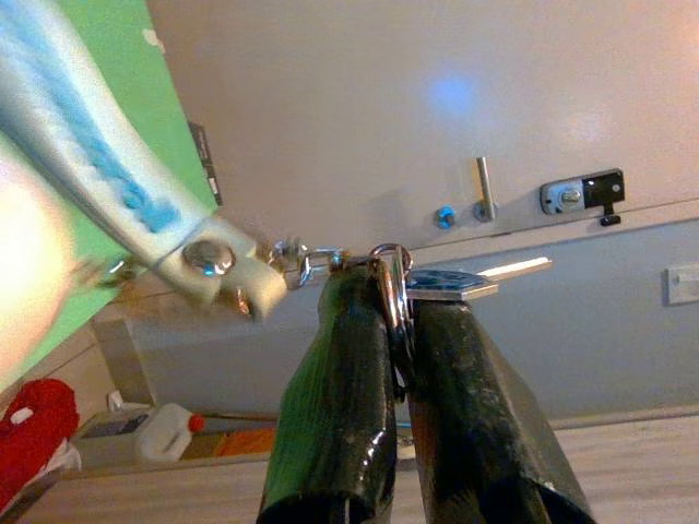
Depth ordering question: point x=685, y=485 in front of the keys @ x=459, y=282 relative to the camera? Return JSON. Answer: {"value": false}
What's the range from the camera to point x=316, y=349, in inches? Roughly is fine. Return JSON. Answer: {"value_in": 3}
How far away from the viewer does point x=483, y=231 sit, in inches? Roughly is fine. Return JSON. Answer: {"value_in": 38}
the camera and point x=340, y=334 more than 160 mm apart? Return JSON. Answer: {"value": false}
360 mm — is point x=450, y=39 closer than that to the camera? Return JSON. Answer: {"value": false}
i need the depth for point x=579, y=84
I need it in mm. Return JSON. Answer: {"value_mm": 889}
